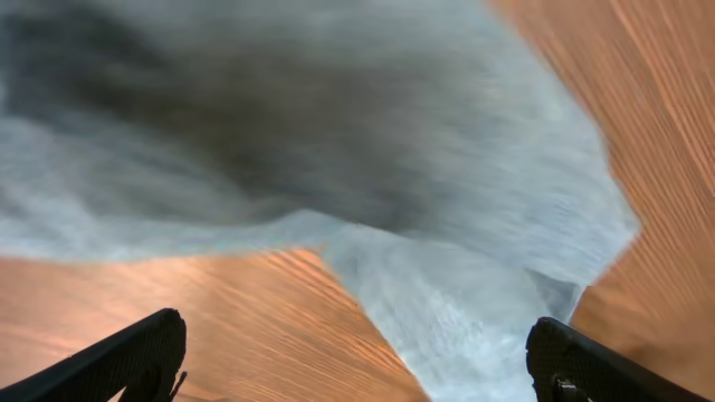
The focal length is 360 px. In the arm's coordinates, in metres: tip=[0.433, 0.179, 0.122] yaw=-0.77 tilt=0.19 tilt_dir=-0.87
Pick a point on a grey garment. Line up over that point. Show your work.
Grey garment: at (361, 127)
Going straight down, the gripper lands at: (316, 159)
Error right in the image ≈ 0.026 m
Error up in the image ≈ 0.017 m
Image right, in the arm's axes = (cos(yaw), sin(yaw)) = (cos(-0.77), sin(-0.77)) = (0.718, -0.696)
Image up, in the arm's axes = (-sin(yaw), cos(yaw)) = (0.696, 0.718)
Move = error right × image right + error up × image up = 0.026 × (0.718, -0.696) + 0.017 × (0.696, 0.718) = (0.030, -0.006) m
New position = tip + move = (0.433, 0.179) + (0.030, -0.006) = (0.463, 0.173) m
Length of the move = √(0.030² + (-0.006)²) = 0.031 m
Lined up before moving (within 0.02 m)? 0.031 ≥ 0.02, so no
